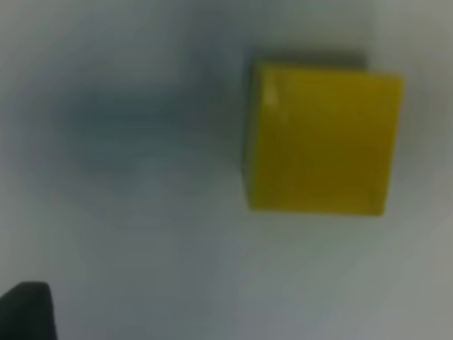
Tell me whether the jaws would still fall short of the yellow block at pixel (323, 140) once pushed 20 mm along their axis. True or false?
true
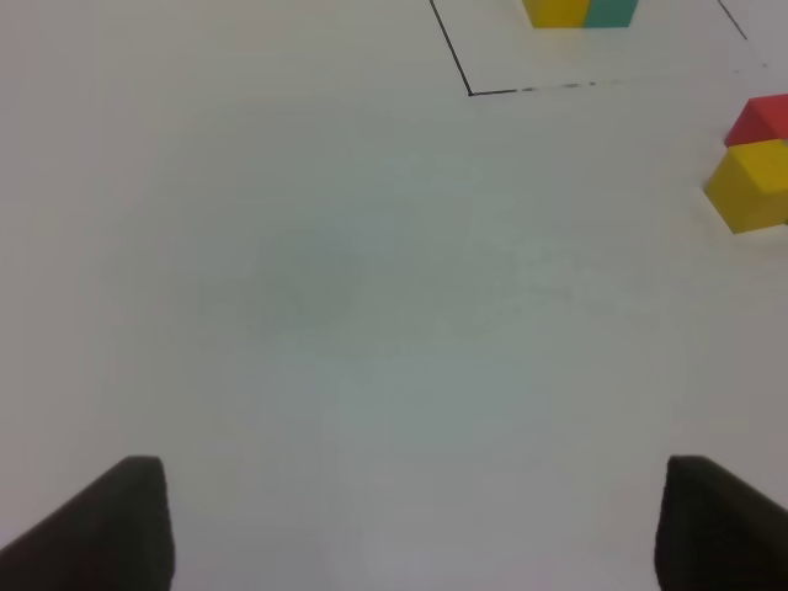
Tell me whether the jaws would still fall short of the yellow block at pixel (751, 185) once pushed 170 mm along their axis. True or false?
true
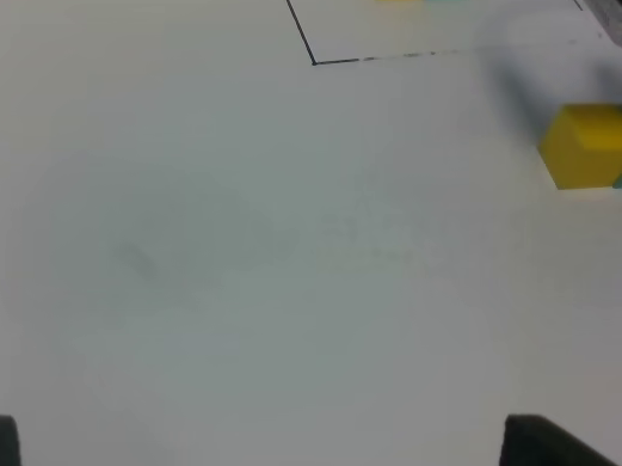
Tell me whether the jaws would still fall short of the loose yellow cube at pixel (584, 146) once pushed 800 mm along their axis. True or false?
false
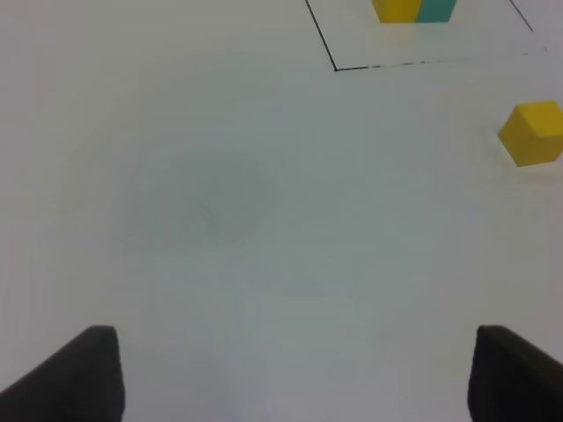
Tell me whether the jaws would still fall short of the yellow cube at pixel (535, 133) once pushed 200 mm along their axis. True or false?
true
